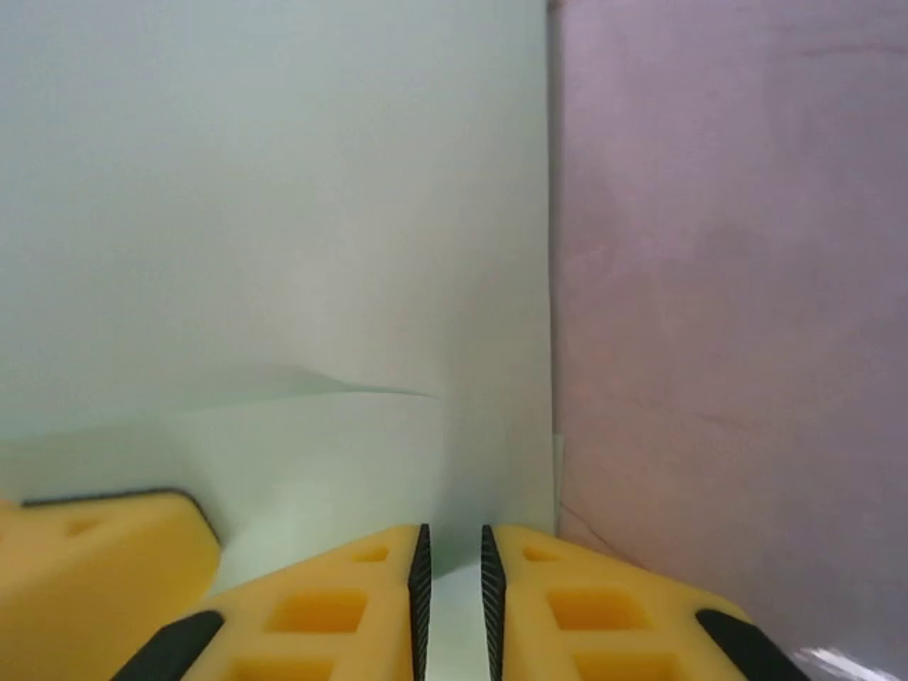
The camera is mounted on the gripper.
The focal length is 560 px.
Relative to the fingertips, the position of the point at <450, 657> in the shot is lower.
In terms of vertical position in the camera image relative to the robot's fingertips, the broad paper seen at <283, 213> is further up.
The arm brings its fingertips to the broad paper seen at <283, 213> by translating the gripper 26 mm to the left, 53 mm up and 14 mm forward.
